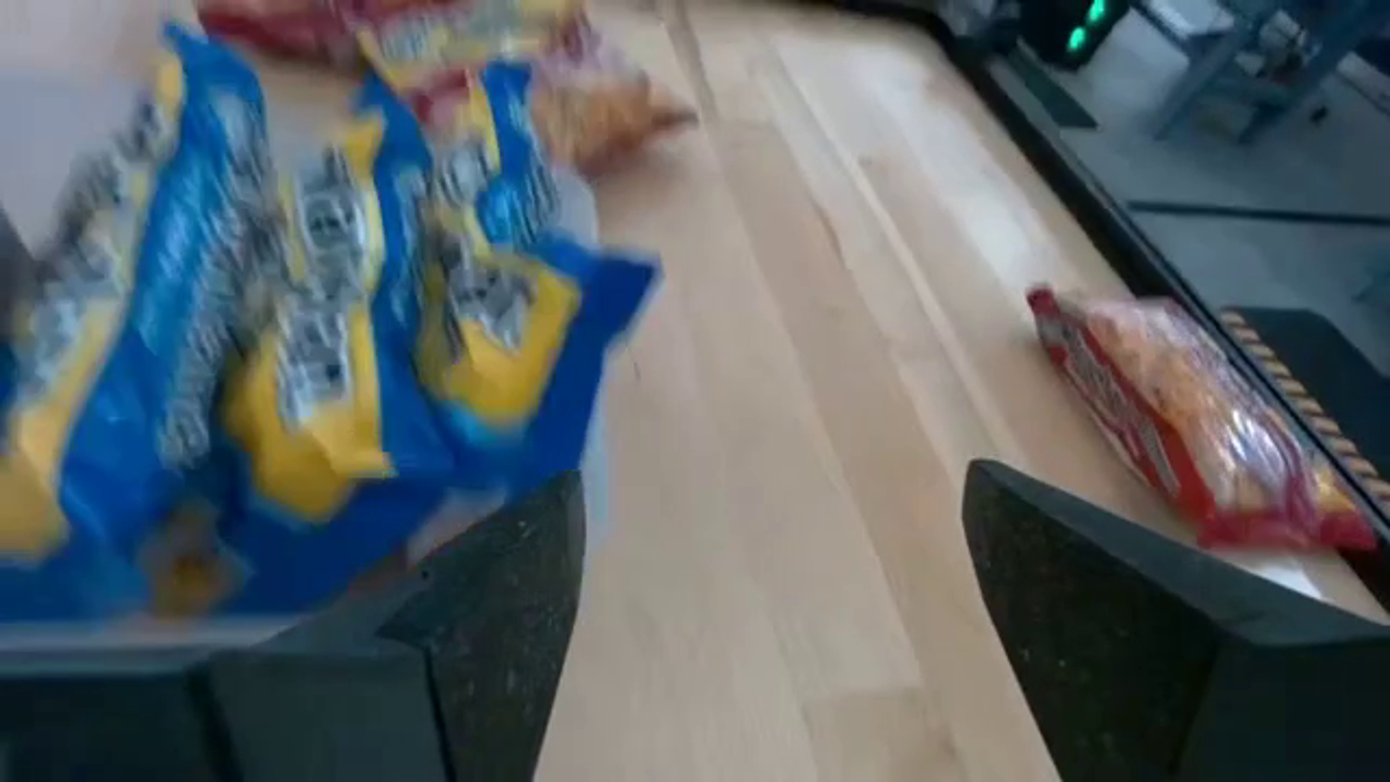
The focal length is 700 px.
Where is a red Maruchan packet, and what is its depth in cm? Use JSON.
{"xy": [1199, 435], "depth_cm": 28.2}
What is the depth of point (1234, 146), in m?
2.74
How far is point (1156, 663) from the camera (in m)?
0.06
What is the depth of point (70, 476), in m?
0.11
